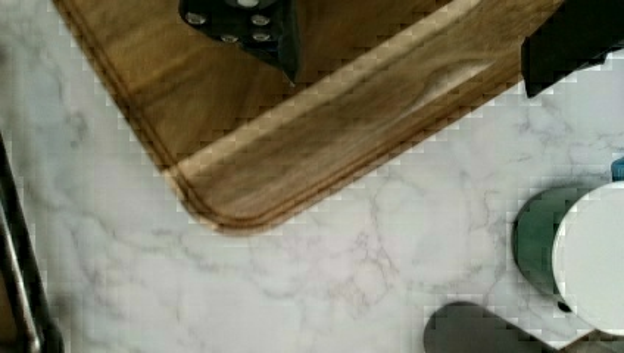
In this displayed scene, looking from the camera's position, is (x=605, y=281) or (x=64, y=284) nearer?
(x=605, y=281)

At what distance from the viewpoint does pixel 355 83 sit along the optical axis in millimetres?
381

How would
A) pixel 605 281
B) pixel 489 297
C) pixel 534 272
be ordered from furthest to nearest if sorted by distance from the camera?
1. pixel 489 297
2. pixel 534 272
3. pixel 605 281

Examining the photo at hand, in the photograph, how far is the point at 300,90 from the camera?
38.0 cm

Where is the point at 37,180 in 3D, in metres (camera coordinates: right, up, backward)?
(-0.242, -0.007, -0.392)

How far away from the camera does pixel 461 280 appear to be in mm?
402

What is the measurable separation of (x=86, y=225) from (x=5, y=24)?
184 millimetres

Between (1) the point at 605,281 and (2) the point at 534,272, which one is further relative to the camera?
(2) the point at 534,272

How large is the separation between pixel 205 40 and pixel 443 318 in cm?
30.7

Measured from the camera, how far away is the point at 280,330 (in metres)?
0.398

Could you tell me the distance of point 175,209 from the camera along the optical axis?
1.295 feet

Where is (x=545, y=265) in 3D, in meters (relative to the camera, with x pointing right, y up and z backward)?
(0.169, -0.070, -0.340)

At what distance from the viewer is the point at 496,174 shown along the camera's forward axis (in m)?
0.401

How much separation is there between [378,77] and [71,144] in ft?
0.883

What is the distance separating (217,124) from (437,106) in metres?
0.186

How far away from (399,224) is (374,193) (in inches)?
1.38

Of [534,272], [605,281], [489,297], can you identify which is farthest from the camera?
[489,297]

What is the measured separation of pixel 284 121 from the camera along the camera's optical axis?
0.381 metres

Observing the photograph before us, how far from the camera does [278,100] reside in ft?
1.246

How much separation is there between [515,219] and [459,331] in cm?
11.5

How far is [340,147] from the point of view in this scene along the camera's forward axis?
384 mm

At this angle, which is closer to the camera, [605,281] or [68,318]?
[605,281]

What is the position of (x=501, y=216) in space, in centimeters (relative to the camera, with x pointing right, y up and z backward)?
(16.1, -4.0, -40.2)
